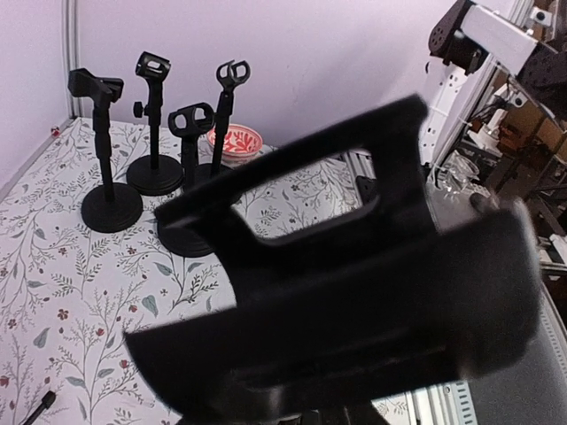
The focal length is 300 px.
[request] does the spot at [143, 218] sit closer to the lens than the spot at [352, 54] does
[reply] Yes.
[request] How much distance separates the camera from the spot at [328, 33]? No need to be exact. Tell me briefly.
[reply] The estimated depth of the spot at [328, 33] from the camera is 0.57 metres.
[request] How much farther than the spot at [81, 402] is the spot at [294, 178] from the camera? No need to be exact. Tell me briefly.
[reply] With the spot at [81, 402] set to zero depth, the spot at [294, 178] sits at 0.40 metres.
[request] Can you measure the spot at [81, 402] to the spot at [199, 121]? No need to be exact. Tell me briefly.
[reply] The real-world distance between the spot at [81, 402] and the spot at [199, 121] is approximately 0.36 metres.
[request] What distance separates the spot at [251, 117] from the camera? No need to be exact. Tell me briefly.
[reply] Looking through the camera, the spot at [251, 117] is about 0.72 metres away.
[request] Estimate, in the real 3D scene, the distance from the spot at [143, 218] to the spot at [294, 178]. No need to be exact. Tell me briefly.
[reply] The 3D distance between the spot at [143, 218] and the spot at [294, 178] comes to 0.32 metres.
